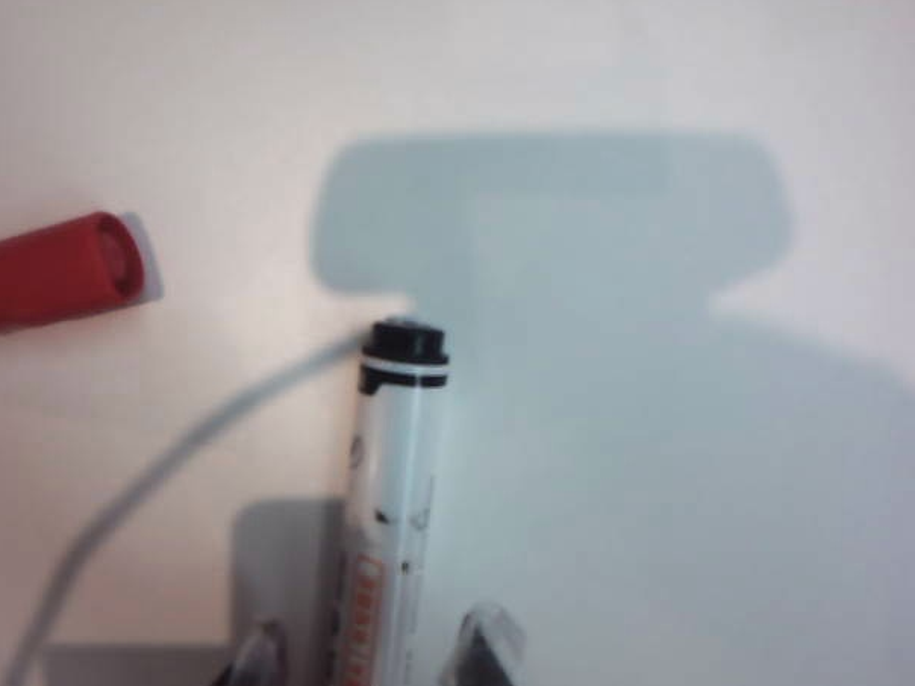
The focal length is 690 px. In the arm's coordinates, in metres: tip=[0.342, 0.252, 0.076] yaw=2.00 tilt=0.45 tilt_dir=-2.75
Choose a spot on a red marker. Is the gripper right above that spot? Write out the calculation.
Red marker: pixel (41, 276)
Spot straight below the gripper: (385, 564)
Error right in the picture: about -0.055 m
Error up in the picture: about 0.047 m
Picture right, in the arm's axes = (cos(yaw), sin(yaw)) = (cos(2.00), sin(2.00)) = (-0.416, 0.909)
Picture up, in the arm's axes = (-sin(yaw), cos(yaw)) = (-0.909, -0.416)
Move = error right * picture right + error up * picture up = -0.055 * (-0.416, 0.909) + 0.047 * (-0.909, -0.416) = (-0.020, -0.070) m
Goal = tip + move = (0.342, 0.252) + (-0.020, -0.070) = (0.322, 0.182) m
Distance to move = sqrt((-0.020)^2 + (-0.070)^2) = 0.073 m
Lined up (within 0.02 m)? 0.073 >= 0.02, so no
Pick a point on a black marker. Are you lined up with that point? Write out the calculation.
Black marker: pixel (388, 524)
Spot straight below the gripper: (385, 564)
Error right in the picture: about 0.001 m
Error up in the picture: about 0.007 m
Picture right, in the arm's axes = (cos(yaw), sin(yaw)) = (cos(2.00), sin(2.00)) = (-0.416, 0.909)
Picture up, in the arm's axes = (-sin(yaw), cos(yaw)) = (-0.909, -0.416)
Move = error right * picture right + error up * picture up = 0.001 * (-0.416, 0.909) + 0.007 * (-0.909, -0.416) = (-0.007, -0.002) m
Goal = tip + move = (0.342, 0.252) + (-0.007, -0.002) = (0.335, 0.250) m
Distance to move = sqrt((-0.007)^2 + (-0.002)^2) = 0.007 m
Lined up (within 0.02 m)? 0.007 < 0.02, so yes
